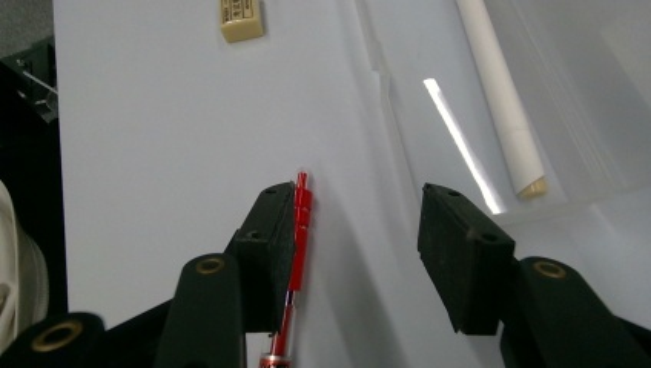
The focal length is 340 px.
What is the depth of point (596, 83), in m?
0.162
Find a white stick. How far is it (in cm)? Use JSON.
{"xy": [505, 103], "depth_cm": 14.9}
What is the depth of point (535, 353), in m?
0.056
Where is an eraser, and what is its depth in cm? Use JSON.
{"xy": [243, 28], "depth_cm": 19.0}
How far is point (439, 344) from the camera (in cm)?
12.6
